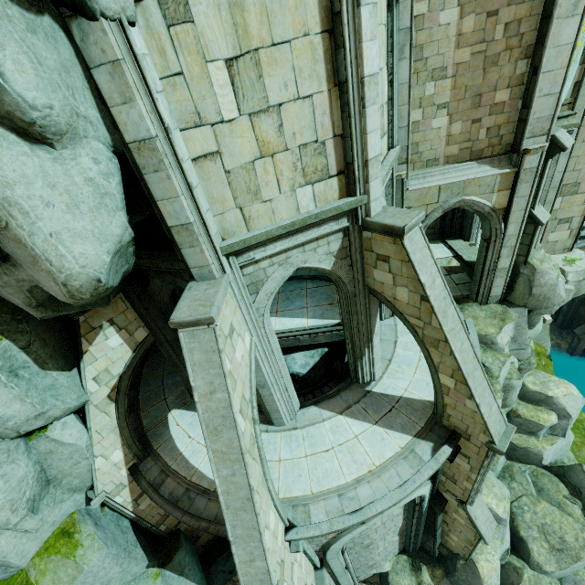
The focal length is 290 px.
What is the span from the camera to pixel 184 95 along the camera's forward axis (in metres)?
4.81

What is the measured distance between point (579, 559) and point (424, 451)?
1268 cm

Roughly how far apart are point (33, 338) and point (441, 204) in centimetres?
1259

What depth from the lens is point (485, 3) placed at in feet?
24.9

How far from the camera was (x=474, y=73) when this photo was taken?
847cm

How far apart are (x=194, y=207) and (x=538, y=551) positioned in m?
21.3

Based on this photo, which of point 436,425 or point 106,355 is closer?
point 106,355

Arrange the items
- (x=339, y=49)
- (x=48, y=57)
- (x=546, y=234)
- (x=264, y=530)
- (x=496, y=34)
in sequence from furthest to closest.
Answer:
1. (x=546, y=234)
2. (x=496, y=34)
3. (x=264, y=530)
4. (x=339, y=49)
5. (x=48, y=57)

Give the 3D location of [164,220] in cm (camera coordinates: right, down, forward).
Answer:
(-243, -136, 553)

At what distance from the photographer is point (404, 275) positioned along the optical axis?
7055 millimetres

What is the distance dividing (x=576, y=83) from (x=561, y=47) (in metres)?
2.30

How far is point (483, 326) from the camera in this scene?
472 inches

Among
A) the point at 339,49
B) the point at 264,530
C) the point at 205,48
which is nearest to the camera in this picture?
the point at 205,48

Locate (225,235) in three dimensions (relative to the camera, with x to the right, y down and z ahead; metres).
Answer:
(-1.44, -1.22, 6.26)

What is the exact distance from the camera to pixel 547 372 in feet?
61.3

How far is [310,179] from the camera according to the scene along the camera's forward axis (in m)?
6.29

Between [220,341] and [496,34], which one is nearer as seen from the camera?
[220,341]

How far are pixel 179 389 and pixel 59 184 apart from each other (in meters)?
10.3

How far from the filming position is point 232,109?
5141mm

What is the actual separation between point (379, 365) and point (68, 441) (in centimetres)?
994

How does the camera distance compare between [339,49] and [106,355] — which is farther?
[106,355]

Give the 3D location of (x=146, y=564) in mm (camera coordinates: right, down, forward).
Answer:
(-5526, 10306, 11086)

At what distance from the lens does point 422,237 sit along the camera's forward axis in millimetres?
6855
